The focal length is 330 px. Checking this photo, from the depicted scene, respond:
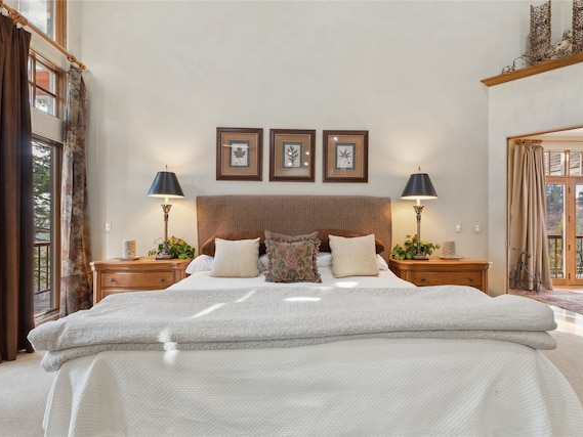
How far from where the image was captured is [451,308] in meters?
1.61

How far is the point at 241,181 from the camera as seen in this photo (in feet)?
12.6

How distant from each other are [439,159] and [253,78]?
239 centimetres

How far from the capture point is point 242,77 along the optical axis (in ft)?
12.6

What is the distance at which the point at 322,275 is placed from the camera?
299cm

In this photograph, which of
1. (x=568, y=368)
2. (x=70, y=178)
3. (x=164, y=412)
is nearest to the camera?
(x=164, y=412)

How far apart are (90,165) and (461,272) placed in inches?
168

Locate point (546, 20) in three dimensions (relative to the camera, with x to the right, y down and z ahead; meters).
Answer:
(2.91, -2.25, 3.78)

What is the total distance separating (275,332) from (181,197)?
2.57m

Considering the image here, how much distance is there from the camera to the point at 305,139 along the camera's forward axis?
152 inches

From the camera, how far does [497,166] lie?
395 cm

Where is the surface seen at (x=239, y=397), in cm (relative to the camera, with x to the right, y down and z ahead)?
(-22, 76, 140)

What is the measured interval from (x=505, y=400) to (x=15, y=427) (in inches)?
99.0

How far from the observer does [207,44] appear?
3.83m

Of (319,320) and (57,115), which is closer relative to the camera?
(319,320)

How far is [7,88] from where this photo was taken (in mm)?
2650

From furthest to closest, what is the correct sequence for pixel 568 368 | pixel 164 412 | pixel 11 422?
pixel 568 368 > pixel 11 422 > pixel 164 412

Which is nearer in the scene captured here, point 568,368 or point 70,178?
point 568,368

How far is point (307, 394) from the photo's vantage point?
4.59ft

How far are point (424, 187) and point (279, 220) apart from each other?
163cm

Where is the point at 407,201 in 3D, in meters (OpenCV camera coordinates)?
(1.38, -0.21, 3.94)

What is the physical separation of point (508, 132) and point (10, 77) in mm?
5002
